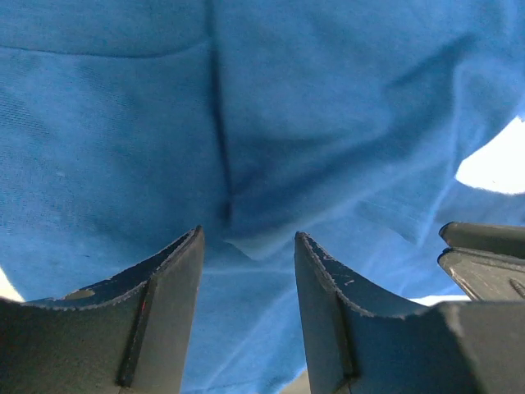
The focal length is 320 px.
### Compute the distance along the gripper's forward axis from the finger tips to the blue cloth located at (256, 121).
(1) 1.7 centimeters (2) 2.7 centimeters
(2)

